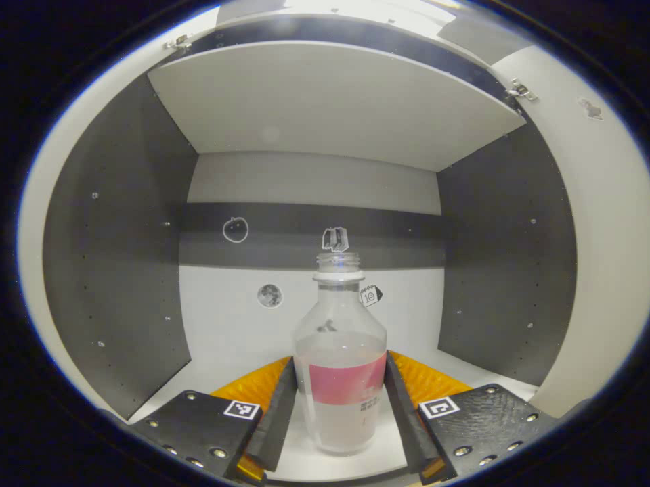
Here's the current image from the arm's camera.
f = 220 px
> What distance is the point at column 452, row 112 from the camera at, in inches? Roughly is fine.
8 inches
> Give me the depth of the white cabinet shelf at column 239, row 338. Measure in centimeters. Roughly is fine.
30 centimeters
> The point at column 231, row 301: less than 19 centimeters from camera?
no
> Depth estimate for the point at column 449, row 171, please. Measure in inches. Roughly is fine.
15 inches
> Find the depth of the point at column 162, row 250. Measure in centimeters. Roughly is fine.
25 centimeters
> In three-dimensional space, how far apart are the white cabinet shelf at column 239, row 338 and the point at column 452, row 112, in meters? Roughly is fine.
0.51 meters
